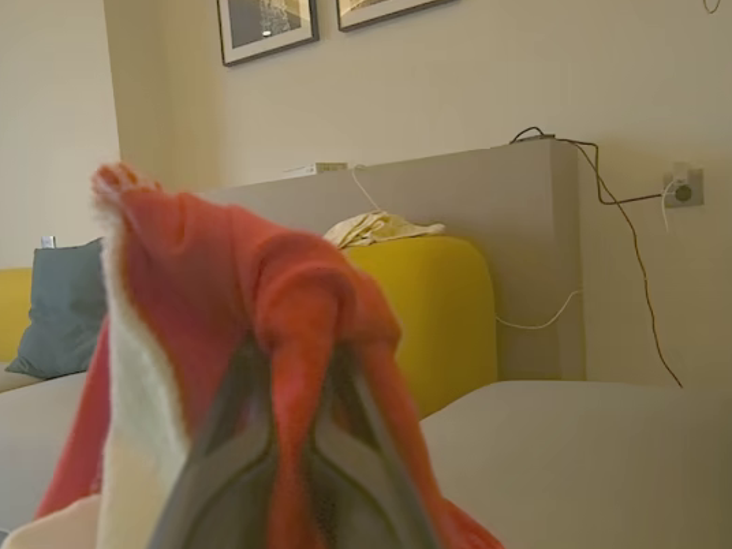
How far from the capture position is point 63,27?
219.4cm

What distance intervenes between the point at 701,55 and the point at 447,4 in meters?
0.64

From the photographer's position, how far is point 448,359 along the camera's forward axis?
1465 millimetres

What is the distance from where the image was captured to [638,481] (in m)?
0.81

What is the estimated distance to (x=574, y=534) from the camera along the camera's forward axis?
0.68m

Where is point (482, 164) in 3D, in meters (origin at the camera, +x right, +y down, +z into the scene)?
(0.271, -0.261, 1.610)

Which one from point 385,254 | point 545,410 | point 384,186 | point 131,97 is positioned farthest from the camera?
point 131,97

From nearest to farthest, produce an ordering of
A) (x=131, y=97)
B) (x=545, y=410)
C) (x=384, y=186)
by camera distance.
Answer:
(x=545, y=410), (x=384, y=186), (x=131, y=97)

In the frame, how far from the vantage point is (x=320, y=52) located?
2.02 metres

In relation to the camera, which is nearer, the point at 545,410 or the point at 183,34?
the point at 545,410

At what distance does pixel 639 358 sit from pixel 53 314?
1588mm

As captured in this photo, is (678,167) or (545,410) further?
(678,167)

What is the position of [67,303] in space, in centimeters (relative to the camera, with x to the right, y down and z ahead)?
(-86.4, 8.5, 186.5)

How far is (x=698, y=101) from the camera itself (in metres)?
1.59

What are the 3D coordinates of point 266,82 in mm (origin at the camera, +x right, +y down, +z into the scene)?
(-322, -616, 2121)

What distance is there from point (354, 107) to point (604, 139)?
28.01 inches

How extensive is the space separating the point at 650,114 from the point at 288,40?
41.21 inches

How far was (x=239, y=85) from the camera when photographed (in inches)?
85.63

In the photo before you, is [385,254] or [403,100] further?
[403,100]

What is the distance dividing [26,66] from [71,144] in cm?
36.0

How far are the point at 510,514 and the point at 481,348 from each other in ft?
2.74

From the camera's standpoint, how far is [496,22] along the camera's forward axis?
5.835 ft

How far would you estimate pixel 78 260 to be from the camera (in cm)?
188.0
